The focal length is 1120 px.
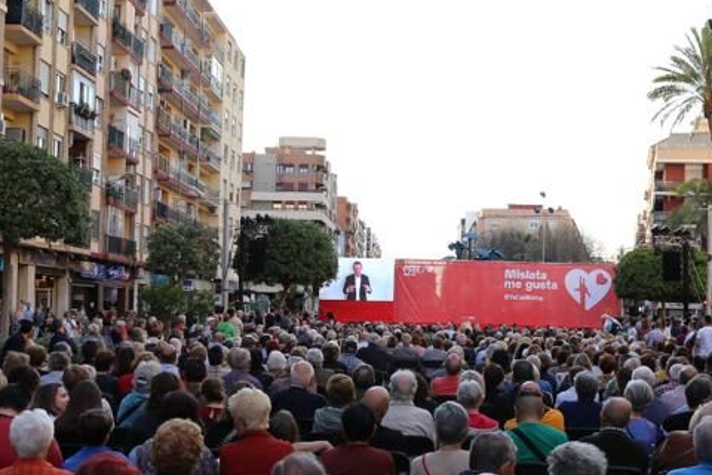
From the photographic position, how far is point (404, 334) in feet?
69.3

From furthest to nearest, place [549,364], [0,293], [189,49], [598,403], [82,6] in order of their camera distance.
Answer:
[189,49], [82,6], [0,293], [549,364], [598,403]

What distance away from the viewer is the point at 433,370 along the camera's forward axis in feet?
55.9

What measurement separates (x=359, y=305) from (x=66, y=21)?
728 inches

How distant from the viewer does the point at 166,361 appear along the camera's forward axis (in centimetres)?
1309

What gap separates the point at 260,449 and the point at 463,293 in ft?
111

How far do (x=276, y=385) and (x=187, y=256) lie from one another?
41957 mm

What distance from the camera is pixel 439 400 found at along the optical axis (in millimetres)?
12153

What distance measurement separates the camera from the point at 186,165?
73.4 m

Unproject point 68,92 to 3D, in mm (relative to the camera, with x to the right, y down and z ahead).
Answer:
(-12243, -6112, 49357)

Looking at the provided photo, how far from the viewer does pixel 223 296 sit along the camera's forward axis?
57.7 meters

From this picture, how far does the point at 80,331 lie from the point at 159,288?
778 cm

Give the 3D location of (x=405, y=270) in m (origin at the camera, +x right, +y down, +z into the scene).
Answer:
(1.83, 1.24, 41.12)

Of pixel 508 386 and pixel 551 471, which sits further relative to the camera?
pixel 508 386

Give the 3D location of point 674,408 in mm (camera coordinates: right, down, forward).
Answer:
(3009, 1617, 10387)

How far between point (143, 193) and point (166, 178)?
4940mm

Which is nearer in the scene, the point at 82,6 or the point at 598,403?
the point at 598,403

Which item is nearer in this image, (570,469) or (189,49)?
(570,469)

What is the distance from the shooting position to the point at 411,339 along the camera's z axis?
21.5 metres

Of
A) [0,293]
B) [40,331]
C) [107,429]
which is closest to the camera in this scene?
[107,429]

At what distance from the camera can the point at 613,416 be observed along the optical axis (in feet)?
29.5

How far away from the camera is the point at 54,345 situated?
16.0m

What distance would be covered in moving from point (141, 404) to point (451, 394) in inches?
151
